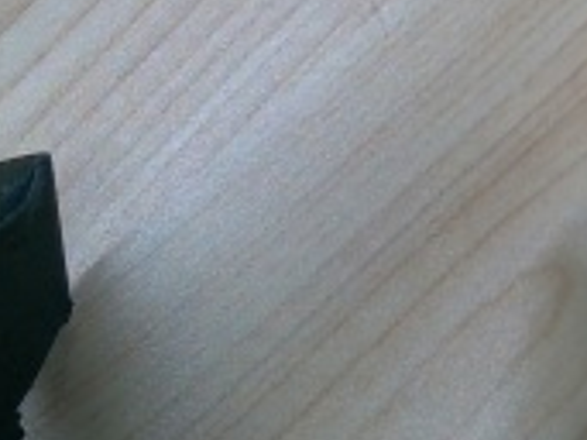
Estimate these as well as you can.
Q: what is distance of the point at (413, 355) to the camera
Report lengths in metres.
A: 0.103 metres
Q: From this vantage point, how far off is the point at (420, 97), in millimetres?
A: 119 millimetres
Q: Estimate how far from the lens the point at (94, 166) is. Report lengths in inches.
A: 4.5 inches
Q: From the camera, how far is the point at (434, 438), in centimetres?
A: 9.9 centimetres
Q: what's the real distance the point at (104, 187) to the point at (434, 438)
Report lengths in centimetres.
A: 6.0 centimetres
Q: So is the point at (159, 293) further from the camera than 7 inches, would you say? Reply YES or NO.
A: NO
